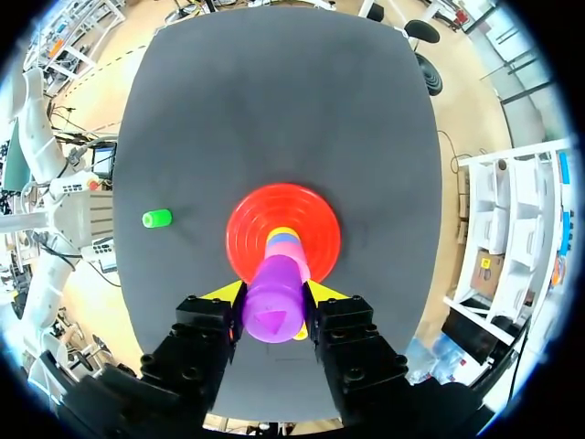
Under 47cm from the camera, the surface at (238, 62)?
1. Yes
2. No
Answer:
1
Under 10cm from the camera, the surface at (429, 222)?
1. No
2. Yes
Answer:
1
Under 20cm from the camera, the surface at (215, 211)?
1. No
2. Yes
Answer:
1
